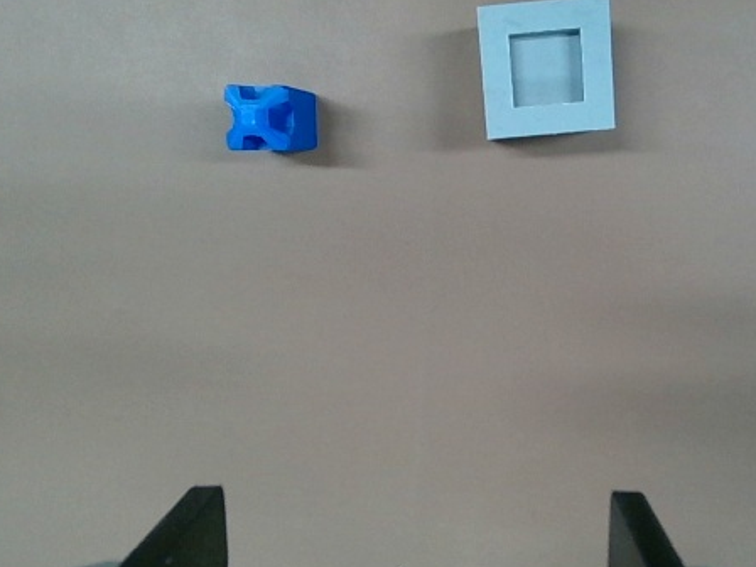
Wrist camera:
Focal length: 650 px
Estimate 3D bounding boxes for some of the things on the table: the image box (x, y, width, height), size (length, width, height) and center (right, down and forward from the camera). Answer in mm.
blue plastic block: [224, 84, 93, 70], [52, 47, 81], [-76, -123, 505] mm

